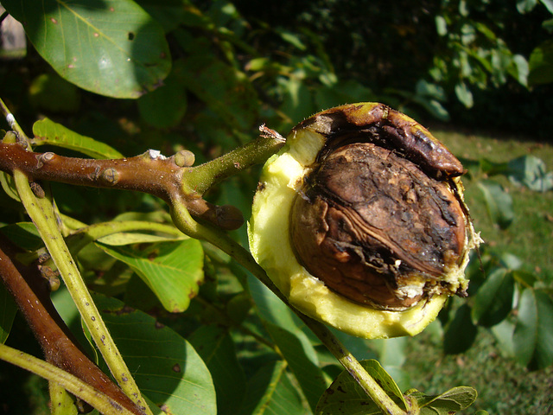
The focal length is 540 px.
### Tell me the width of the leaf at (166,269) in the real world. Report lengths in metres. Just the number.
0.016

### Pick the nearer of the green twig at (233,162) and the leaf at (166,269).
green twig

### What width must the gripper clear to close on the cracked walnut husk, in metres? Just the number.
0.047

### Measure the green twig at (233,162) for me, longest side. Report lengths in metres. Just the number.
0.023

